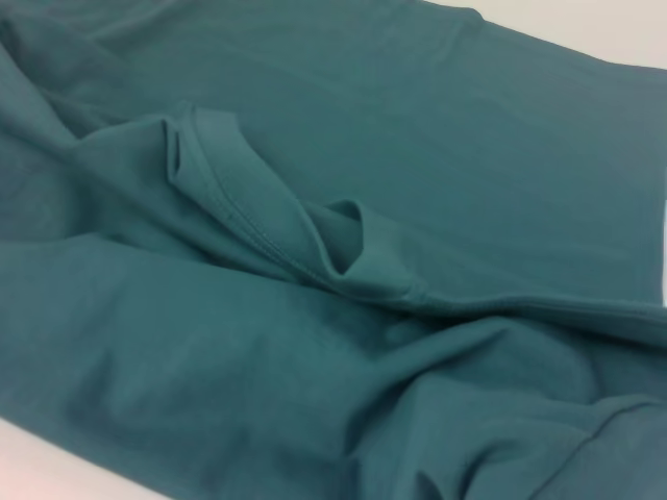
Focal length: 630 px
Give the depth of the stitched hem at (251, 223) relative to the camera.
30.0 cm
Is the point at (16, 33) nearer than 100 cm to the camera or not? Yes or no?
yes
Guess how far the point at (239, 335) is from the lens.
26.6 cm
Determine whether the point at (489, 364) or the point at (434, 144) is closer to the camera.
the point at (489, 364)
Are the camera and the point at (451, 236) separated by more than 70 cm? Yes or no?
no
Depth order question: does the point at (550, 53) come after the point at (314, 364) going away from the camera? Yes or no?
yes
